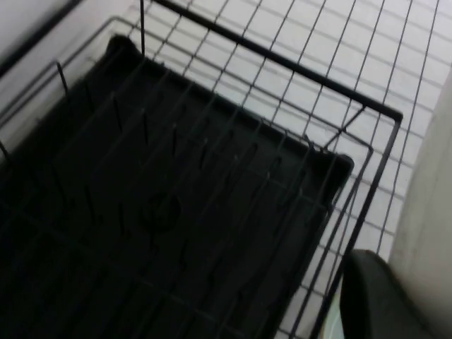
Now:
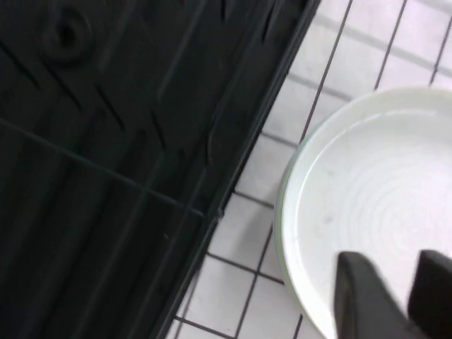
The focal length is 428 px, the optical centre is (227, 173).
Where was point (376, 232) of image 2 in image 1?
out of view
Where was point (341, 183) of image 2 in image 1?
hidden
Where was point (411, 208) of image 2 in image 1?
out of view
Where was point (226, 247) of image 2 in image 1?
out of view
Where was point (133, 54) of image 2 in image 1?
[208, 220]
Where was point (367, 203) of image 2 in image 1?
out of view
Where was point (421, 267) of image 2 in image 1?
on the gripper
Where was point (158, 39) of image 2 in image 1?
[227, 210]
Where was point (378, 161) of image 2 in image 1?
hidden
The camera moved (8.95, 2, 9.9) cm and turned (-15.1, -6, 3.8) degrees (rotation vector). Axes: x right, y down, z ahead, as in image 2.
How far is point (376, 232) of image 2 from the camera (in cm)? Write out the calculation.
Same point in image 1: out of view, so can't triangulate
Depth by eye: about 31.9 cm
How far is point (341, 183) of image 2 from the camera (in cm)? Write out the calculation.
Same point in image 1: hidden, so can't triangulate
Depth by eye: about 31.7 cm
